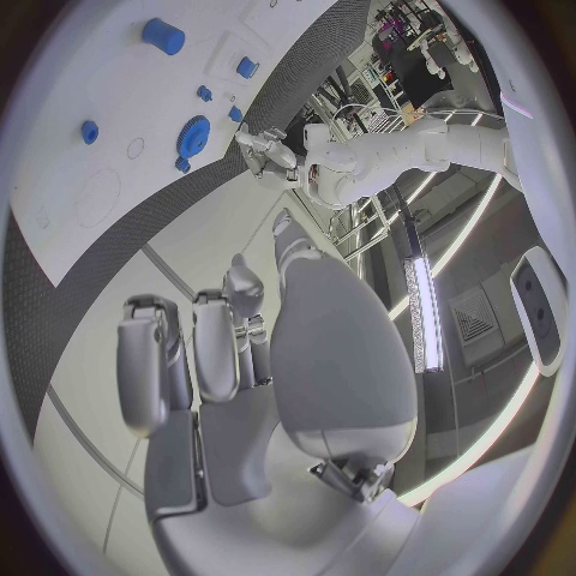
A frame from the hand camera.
**Checking: how far is pixel 250,120 from my camera right now? (in inches)**
12.2

**depth of pixel 231,162
(in inches)**
16.3

**Distance of pixel 222,161 from camera < 20 in? Yes or no?**
yes

